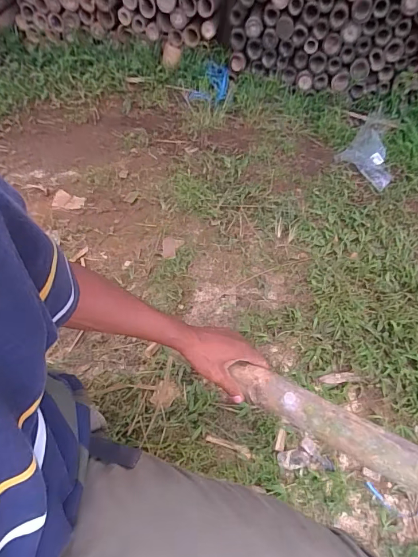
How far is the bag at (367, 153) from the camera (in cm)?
120.9
